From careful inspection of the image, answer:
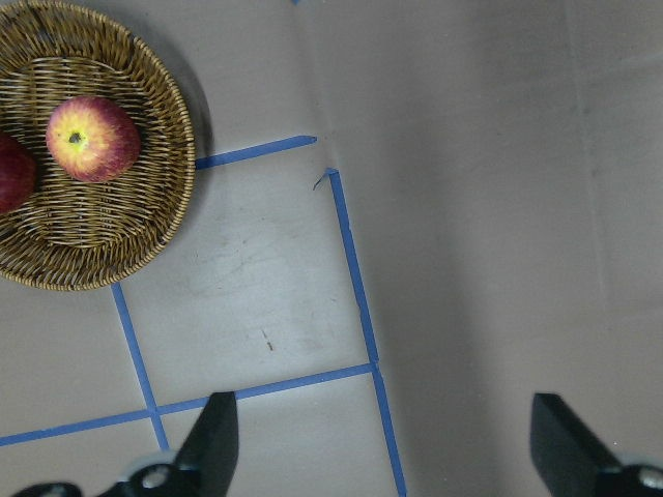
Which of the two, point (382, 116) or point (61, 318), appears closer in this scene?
point (382, 116)

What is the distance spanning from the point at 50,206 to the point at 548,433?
1.554 ft

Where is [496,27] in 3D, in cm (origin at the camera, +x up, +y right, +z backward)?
(19.8, 14.0, -43.2)

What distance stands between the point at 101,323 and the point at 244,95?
270 mm

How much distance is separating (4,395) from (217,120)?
0.366m

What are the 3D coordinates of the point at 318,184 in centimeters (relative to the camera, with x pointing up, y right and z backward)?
(6.0, -2.1, -46.1)

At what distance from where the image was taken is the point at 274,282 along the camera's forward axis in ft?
1.575

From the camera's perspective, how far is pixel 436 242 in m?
0.471

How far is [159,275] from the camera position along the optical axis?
1.571ft

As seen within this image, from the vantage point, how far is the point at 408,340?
0.490 metres

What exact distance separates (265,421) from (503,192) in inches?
13.26

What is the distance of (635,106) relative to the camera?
17.60 inches

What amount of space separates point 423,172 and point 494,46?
12.8 cm

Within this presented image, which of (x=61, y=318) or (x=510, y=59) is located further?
(x=61, y=318)

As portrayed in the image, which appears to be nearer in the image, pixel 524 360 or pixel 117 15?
pixel 117 15

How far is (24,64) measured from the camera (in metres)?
0.428

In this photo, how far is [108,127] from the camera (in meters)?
0.390

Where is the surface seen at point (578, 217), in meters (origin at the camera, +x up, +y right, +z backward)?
(0.029, 0.230, -0.467)

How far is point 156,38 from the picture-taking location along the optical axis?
0.435m

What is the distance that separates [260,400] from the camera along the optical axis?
50.4cm

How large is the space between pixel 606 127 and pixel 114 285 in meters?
0.498
